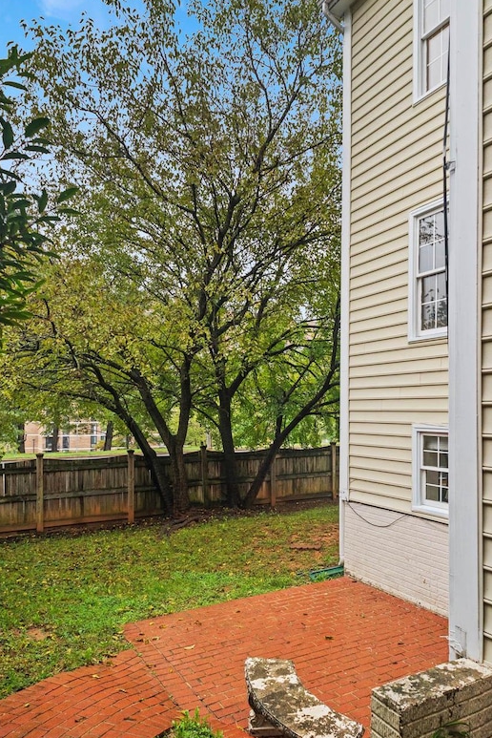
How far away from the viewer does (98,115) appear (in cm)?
1055

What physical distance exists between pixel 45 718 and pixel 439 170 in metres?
6.69

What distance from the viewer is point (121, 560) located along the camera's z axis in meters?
8.32

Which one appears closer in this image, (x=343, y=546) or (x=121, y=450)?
(x=343, y=546)

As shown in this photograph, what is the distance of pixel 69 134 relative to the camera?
10.6m

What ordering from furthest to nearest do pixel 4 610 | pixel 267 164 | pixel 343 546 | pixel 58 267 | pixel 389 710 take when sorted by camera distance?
1. pixel 267 164
2. pixel 58 267
3. pixel 343 546
4. pixel 4 610
5. pixel 389 710

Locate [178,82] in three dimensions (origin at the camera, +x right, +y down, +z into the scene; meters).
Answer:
(-1.35, -5.74, 10.45)

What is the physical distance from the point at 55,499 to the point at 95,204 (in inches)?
245

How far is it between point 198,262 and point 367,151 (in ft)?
15.4

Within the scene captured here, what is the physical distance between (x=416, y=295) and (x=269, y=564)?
184 inches

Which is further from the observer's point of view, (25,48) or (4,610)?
(25,48)

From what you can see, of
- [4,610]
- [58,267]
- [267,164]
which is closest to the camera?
[4,610]

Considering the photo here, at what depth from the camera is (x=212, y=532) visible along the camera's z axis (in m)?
10.4

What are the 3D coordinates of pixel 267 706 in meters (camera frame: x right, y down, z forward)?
(0.15, 2.32, 3.46)

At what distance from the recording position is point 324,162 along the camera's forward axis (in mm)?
10845

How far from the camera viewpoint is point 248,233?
450 inches

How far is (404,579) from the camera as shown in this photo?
256 inches

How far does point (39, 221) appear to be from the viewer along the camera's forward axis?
2.60 metres

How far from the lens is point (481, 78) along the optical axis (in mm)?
3179

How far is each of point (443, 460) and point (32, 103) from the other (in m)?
10.0

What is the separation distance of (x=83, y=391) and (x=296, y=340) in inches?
210

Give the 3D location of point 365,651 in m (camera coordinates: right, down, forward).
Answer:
(1.18, 2.78, 4.95)

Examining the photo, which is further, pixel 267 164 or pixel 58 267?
pixel 267 164
